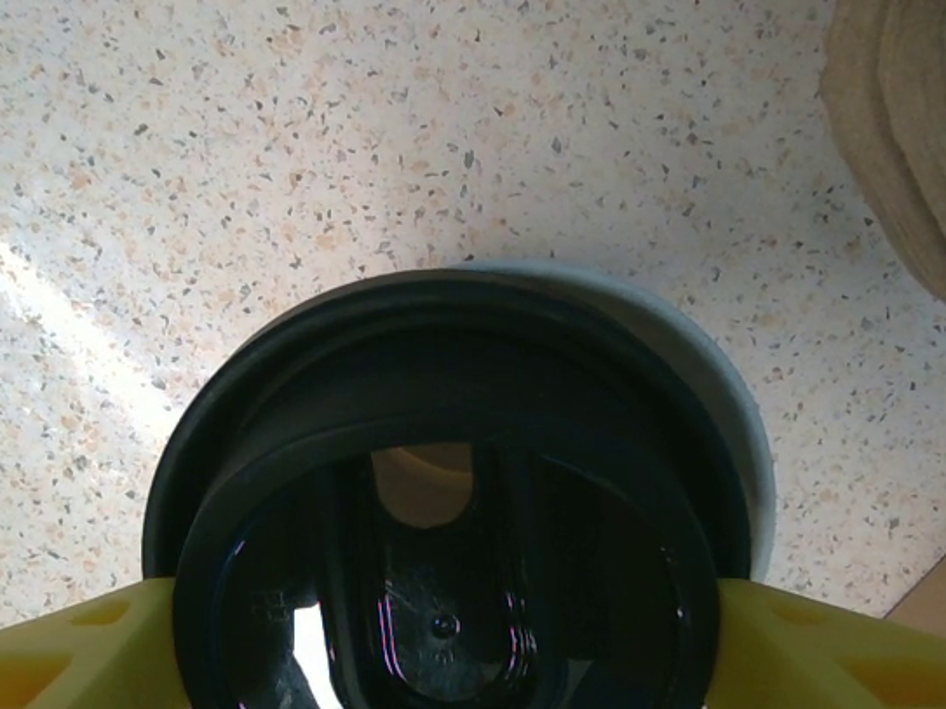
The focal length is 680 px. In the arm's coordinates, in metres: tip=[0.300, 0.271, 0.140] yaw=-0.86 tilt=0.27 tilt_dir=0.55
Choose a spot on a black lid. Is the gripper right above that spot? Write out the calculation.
Black lid: pixel (443, 530)
Spot straight below the gripper: (446, 615)
Error right in the picture ≈ -0.001 m
Error up in the picture ≈ 0.014 m
Picture right, in the arm's axes = (cos(yaw), sin(yaw)) = (cos(-0.86), sin(-0.86)) = (0.652, -0.758)
Picture up, in the arm's axes = (-sin(yaw), cos(yaw)) = (0.758, 0.652)
Move = error right * picture right + error up * picture up = -0.001 * (0.652, -0.758) + 0.014 * (0.758, 0.652) = (0.010, 0.010) m
Target = tip + move = (0.300, 0.271) + (0.010, 0.010) = (0.310, 0.281) m
Distance to move = sqrt(0.010^2 + 0.010^2) = 0.014 m
Lined up (within 0.02 m)? 0.014 < 0.02, so yes
